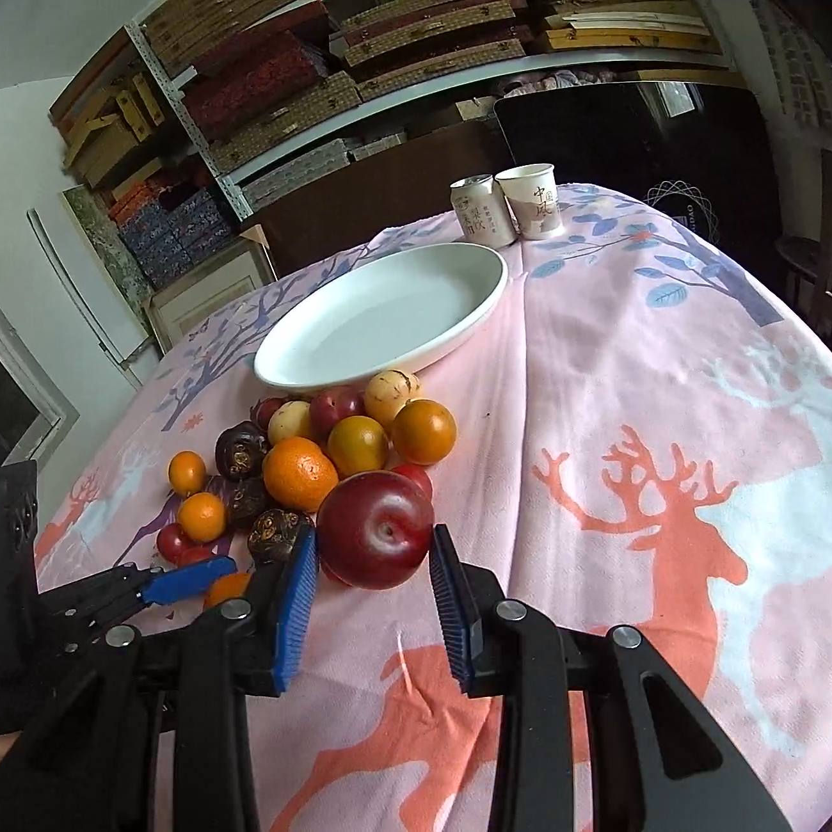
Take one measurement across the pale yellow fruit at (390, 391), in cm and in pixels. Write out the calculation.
True size ≈ 3.6 cm
Edge pixels: (370, 415), (407, 372)
Apparent size = √((407 − 370)² + (415 − 372)²) = 57 px
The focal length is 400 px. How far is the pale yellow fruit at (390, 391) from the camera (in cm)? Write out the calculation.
Depth = focal length × true size / apparent size = 400 × 3.6 / 57 = 25.3 cm
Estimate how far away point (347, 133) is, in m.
1.073
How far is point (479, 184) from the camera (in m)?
0.371
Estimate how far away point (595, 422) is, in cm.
19.4
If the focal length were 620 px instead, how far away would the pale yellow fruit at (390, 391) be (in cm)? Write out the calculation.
Depth = focal length × true size / apparent size = 620 × 3.6 / 57 = 39.2 cm
